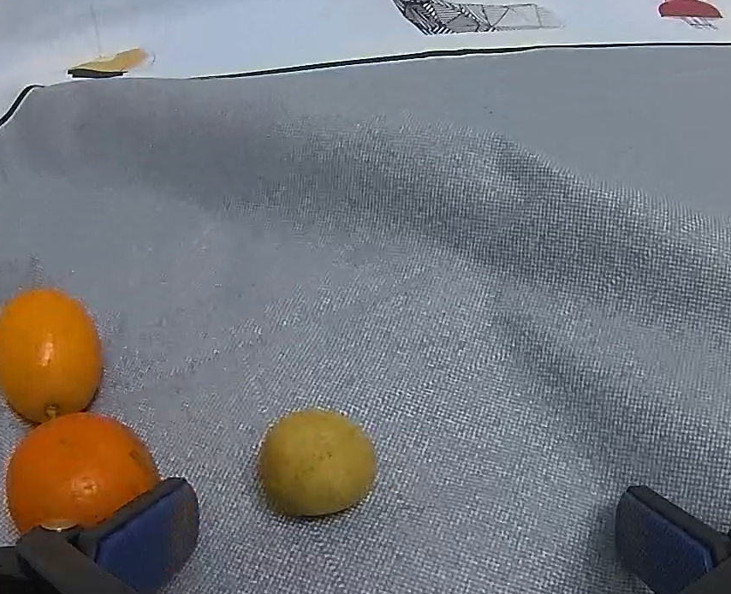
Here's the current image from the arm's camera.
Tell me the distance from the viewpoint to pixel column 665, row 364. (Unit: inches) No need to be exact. 7 in
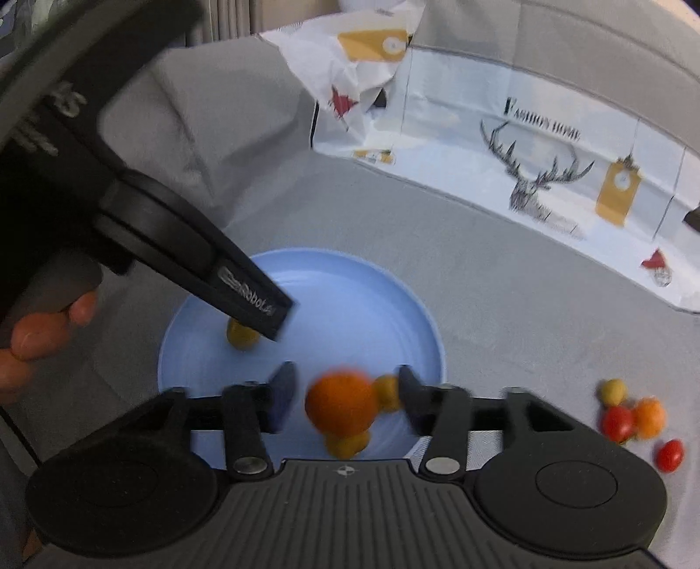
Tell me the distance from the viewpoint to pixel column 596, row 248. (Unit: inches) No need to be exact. 14 in
